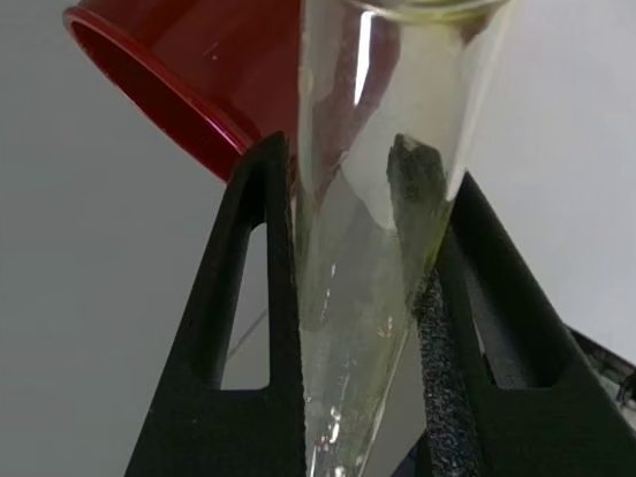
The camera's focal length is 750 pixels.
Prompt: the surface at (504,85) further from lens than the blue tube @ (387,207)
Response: I can't tell, because I don't see any blue tube.

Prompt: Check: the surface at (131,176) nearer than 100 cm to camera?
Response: Yes

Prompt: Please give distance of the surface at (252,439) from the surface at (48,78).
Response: 35.3 cm

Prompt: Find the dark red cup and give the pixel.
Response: (213,29)

